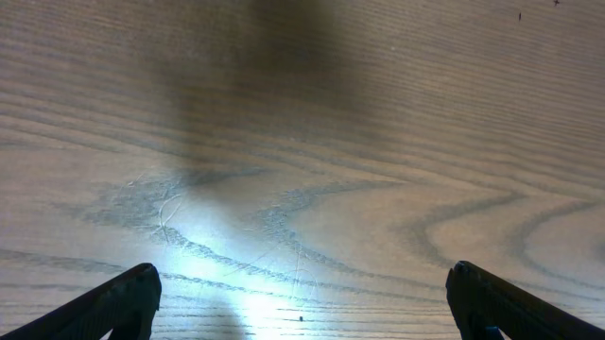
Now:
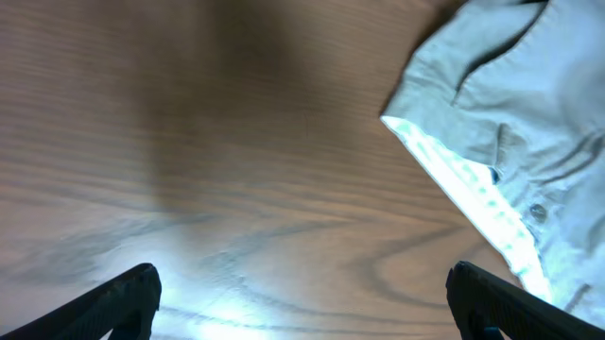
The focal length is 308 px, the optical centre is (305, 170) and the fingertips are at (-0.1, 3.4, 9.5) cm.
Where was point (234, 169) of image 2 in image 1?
[286, 124]
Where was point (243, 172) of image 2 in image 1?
[294, 127]
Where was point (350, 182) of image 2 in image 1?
[404, 142]
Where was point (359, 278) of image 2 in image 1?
[410, 242]
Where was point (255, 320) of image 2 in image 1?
[305, 276]
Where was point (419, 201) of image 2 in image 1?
[477, 166]
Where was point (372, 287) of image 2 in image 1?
[424, 252]
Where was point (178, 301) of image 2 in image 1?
[230, 251]
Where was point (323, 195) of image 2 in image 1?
[376, 155]
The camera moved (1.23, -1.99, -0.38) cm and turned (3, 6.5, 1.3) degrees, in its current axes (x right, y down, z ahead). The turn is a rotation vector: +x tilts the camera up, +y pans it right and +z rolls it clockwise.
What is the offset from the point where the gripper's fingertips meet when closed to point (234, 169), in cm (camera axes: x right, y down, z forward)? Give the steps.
Same point in image 1: (286, 124)
Lens distortion: small
Without the rotation = (286, 124) rotated by (-3, -6.5, -1.3) degrees = (250, 141)
Shift in y = 141 - 169 = -28 px
Pixels from centre = 141 - 170 = -29 px
Depth = (focal length * move down - pixels from centre * move ahead) / shift = (308 * (-1.99) - (-29) * (-0.38)) / (-28) = (-612.92 - 11.02) / (-28) = -623.94 / (-28) = 22.3 cm
Right of the camera = (x - centre x) * depth / focal length = (234 - 305) * 22.3 / 308 = -5.1 cm
Down from the camera = (y - centre y) * depth / focal length = (169 - 170) * 22.3 / 308 = -0.1 cm
Offset = (right, down, depth) - fingertips = (-5.1, -0.1, 22.3) - (-0.1, 3.4, 9.5) = (-5.0, -3.5, 12.8) cm
Between the fingers? no
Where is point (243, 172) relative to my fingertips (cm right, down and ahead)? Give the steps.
Same point in image 1: (294, 127)
Lens distortion: small
Without the rotation = (294, 127) rotated by (-3, -6.5, -1.3) degrees = (258, 144)
Shift in y = 144 - 172 = -28 px
Pixels from centre = 144 - 170 = -26 px
Depth = (focal length * move down - pixels from centre * move ahead) / shift = (308 * (-1.99) - (-26) * (-0.38)) / (-28) = (-612.92 - 9.88) / (-28) = -622.8 / (-28) = 22.2 cm
Right of the camera = (x - centre x) * depth / focal length = (243 - 305) * 22.2 / 308 = -4.5 cm
Down from the camera = (y - centre y) * depth / focal length = (172 - 170) * 22.2 / 308 = 0.1 cm
Offset = (right, down, depth) - fingertips = (-4.5, 0.1, 22.2) - (-0.1, 3.4, 9.5) = (-4.4, -3.3, 12.7) cm
Between the fingers? no
